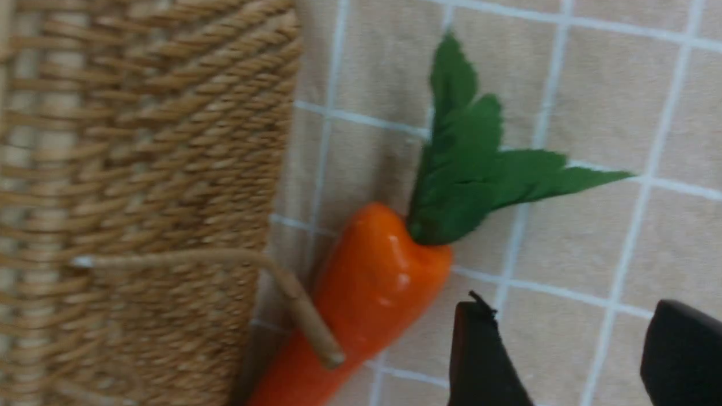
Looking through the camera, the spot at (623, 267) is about 192 millimetres away.
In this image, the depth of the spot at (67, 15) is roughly 102 millimetres.
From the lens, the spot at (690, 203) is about 184 millimetres away.
